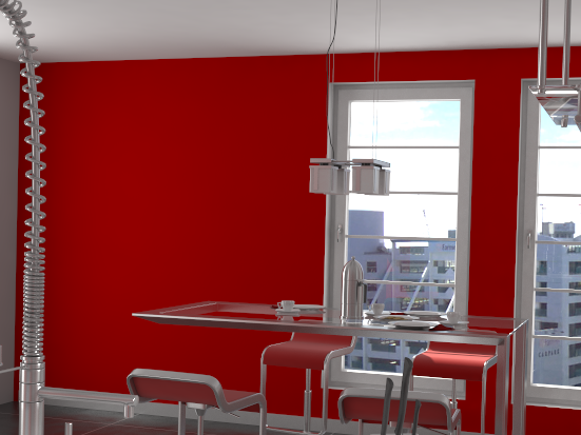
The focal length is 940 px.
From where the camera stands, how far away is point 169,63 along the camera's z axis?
686 cm

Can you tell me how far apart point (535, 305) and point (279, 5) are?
8.45 ft

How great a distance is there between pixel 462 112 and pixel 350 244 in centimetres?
119

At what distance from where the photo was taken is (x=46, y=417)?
264 inches

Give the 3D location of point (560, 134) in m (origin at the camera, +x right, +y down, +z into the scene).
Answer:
(1.75, -0.54, 6.00)

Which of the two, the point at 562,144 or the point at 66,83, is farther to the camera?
the point at 66,83

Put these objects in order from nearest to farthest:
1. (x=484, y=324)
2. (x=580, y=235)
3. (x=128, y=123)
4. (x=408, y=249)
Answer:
(x=484, y=324) → (x=580, y=235) → (x=408, y=249) → (x=128, y=123)

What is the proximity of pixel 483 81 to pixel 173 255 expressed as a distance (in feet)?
8.28

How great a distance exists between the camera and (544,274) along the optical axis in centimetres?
602

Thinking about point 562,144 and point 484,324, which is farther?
point 562,144

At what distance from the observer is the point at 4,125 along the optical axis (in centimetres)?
715

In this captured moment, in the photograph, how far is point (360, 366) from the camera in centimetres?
645

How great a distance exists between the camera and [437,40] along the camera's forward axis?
19.2 feet

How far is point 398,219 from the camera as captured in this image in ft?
20.9

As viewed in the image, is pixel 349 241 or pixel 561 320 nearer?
pixel 561 320

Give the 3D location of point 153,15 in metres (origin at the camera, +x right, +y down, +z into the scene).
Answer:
(-0.78, -1.16, 5.43)

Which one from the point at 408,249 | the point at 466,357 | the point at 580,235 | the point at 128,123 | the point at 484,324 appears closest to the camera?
the point at 484,324

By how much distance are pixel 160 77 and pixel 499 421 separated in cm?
406

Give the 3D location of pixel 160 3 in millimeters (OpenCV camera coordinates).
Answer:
(-698, -1156, 5134)

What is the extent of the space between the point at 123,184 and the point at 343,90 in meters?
1.78

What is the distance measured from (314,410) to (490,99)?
2421 mm

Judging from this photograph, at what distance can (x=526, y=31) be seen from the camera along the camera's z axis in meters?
5.47

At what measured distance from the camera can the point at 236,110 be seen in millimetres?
6673
